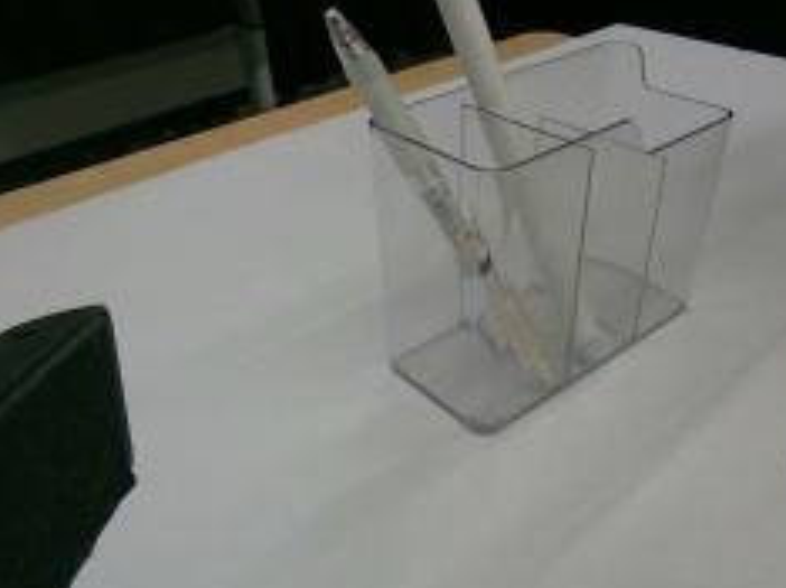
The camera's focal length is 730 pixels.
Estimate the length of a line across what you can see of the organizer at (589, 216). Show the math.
Actual size ≈ 13.2 cm
Edges: (384, 291), (715, 180)
Apparent size = √((715 - 384)² + (291 - 180)²) = 349 px
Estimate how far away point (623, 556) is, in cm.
21.9
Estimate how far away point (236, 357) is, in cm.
30.6
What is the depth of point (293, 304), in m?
0.336
